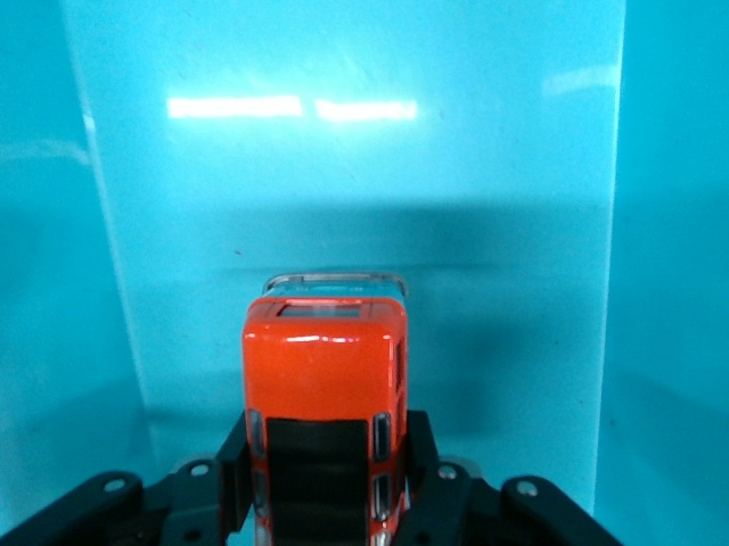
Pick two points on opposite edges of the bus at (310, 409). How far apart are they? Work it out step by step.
True size ≈ 4.5 cm
Edges: (246, 409), (406, 409)
Size in the image = 406 - 246 = 160 px
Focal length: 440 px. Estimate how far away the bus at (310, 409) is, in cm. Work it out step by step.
Distance from the camera = focal length * true size / size in the image = 440 * 4.5 / 160 = 12.4 cm
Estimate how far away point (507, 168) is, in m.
0.183
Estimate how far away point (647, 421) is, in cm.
17.4
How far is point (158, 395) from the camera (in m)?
0.205
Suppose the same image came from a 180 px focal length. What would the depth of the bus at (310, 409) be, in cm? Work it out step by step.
Distance from the camera = focal length * true size / size in the image = 180 * 4.5 / 160 = 5.1 cm
